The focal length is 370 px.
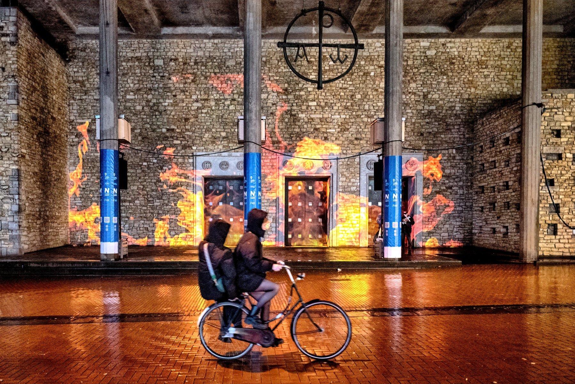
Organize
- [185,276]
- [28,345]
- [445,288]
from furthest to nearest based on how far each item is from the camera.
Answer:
[185,276], [445,288], [28,345]

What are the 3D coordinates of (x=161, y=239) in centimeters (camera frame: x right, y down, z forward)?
(-502, 191, 1491)

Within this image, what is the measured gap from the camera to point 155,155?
591 inches

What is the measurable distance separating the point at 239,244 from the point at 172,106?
40.7 ft

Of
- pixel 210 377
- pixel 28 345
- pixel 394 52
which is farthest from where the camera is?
pixel 394 52

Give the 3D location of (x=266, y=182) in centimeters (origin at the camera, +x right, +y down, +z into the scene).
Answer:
(-84, -36, 1495)

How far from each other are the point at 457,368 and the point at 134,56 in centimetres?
1554

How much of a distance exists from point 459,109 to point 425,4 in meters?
4.39

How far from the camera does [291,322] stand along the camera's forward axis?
4125mm

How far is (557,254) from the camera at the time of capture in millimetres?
12539

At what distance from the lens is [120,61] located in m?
15.0

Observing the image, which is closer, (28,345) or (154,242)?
(28,345)

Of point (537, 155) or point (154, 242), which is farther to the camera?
point (154, 242)

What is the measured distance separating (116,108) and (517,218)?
1363 cm

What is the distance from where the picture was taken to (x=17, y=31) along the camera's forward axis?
12.3 m

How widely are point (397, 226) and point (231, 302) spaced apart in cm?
844

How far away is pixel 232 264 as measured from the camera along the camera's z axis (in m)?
3.97

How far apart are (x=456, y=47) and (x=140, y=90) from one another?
12988 mm

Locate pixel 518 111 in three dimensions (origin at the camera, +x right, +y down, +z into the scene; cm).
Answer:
(775, -270, 1250)

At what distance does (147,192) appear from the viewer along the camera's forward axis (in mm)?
14945

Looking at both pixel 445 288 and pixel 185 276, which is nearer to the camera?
pixel 445 288

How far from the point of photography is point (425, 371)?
12.5ft

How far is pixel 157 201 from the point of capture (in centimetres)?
1495
